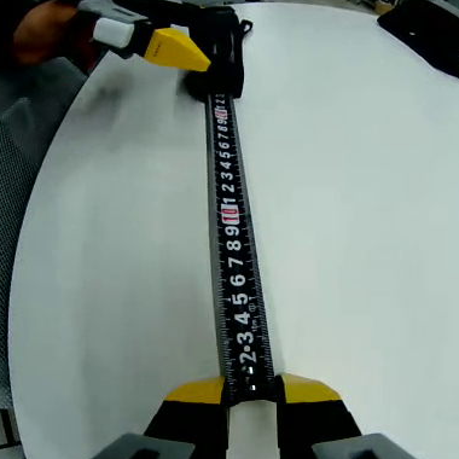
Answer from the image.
### To pick up the tape measure, how wide is it across?
approx. 0.023 m

### What's the distance from my viewpoint to the tape measure?
approx. 0.125 m

